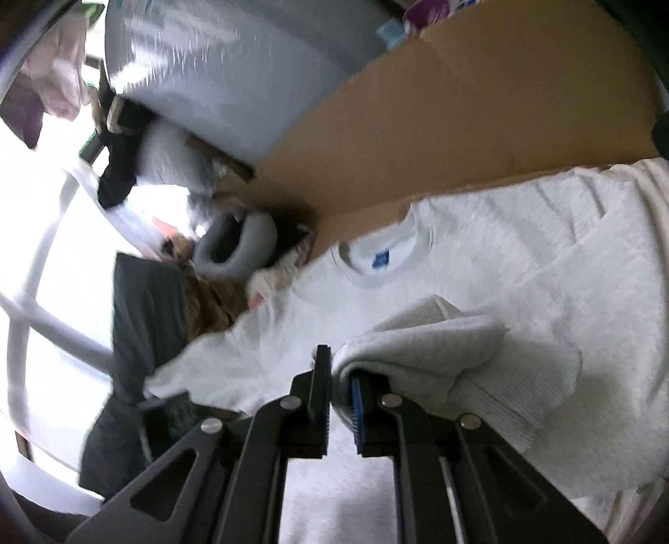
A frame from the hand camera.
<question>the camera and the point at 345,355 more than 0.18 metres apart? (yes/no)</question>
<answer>No</answer>
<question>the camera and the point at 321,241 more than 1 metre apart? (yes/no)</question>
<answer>No</answer>
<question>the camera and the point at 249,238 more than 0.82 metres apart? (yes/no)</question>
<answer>No</answer>
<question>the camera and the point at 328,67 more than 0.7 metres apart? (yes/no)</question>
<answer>No</answer>
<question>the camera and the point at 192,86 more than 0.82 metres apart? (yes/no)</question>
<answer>No</answer>
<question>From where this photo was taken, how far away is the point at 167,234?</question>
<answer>30.3 inches from the camera.</answer>
